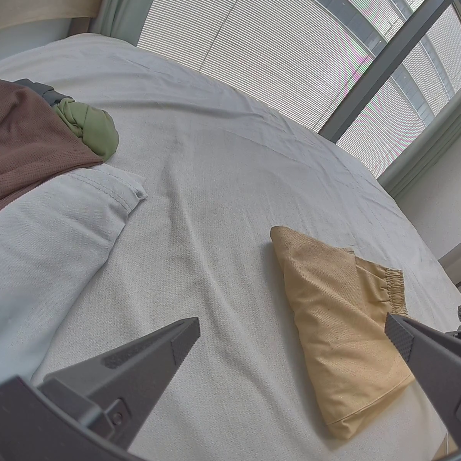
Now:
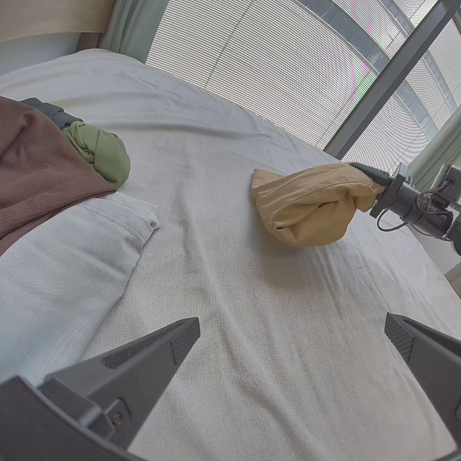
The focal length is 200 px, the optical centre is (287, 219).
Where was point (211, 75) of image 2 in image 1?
[205, 59]
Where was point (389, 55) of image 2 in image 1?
[387, 40]
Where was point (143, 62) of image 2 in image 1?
[134, 45]
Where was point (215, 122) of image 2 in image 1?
[206, 101]
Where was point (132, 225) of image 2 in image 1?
[118, 193]
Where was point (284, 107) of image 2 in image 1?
[278, 89]
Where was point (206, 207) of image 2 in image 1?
[194, 180]
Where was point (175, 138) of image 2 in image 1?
[165, 115]
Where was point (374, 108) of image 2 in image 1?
[369, 92]
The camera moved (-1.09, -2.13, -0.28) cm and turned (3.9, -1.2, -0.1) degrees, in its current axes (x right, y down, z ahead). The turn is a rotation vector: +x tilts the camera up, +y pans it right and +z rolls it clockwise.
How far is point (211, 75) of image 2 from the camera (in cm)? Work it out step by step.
Same point in image 1: (205, 59)
Lens distortion: too large to triangulate
Depth: about 90.2 cm
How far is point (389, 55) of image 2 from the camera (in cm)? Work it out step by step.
Same point in image 1: (387, 40)
Lens distortion: too large to triangulate
Depth: about 104.6 cm
